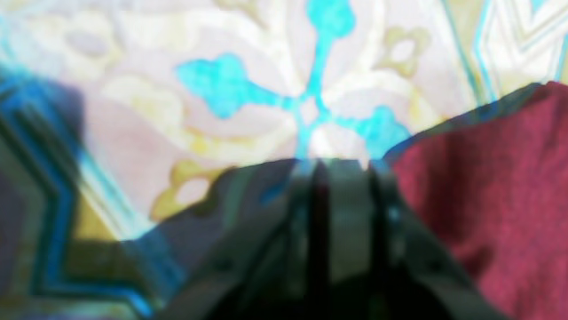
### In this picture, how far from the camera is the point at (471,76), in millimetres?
about 132 mm

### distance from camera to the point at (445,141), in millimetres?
about 128 mm

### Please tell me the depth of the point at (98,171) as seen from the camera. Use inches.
about 4.1 in

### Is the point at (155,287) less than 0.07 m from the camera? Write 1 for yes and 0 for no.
0

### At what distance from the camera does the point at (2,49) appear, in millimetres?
about 98 mm

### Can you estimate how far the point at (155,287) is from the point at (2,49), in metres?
about 0.054 m

